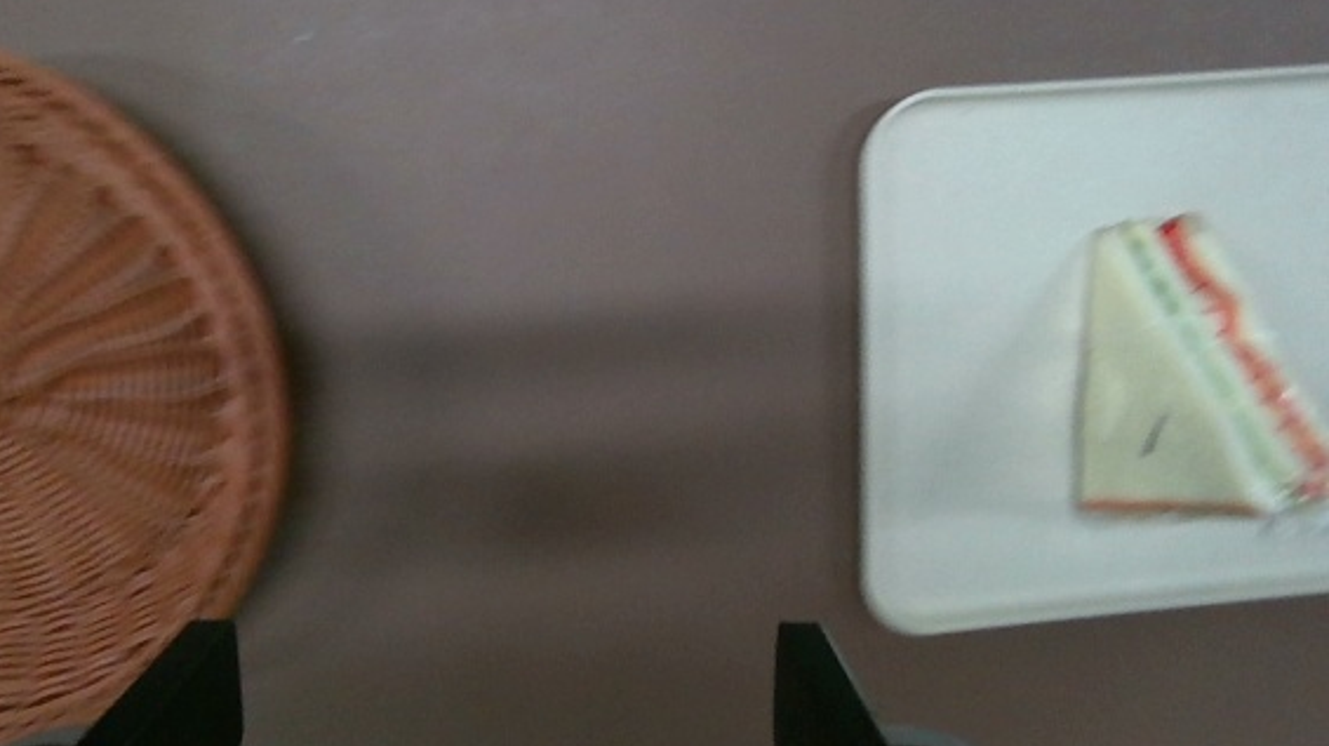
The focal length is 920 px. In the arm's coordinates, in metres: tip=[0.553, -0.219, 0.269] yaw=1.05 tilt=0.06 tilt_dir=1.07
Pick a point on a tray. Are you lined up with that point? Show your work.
Tray: at (977, 544)
Where the gripper would land: (516, 364)
Gap right in the picture ≈ 0.228 m
Gap up in the picture ≈ -0.098 m
Picture right, in the arm's axes = (cos(yaw), sin(yaw)) = (cos(1.05), sin(1.05)) = (0.498, 0.867)
Picture up, in the arm's axes = (-sin(yaw), cos(yaw)) = (-0.867, 0.498)
Move = gap right × picture right + gap up × picture up = 0.228 × (0.498, 0.867) + (-0.098) × (-0.867, 0.498) = (0.199, 0.149) m
New position = tip + move = (0.553, -0.219) + (0.199, 0.149) = (0.752, -0.070) m
Distance to move = √(0.199² + 0.149²) = 0.249 m
Lined up (within 0.02 m)? 0.249 ≥ 0.02, so no
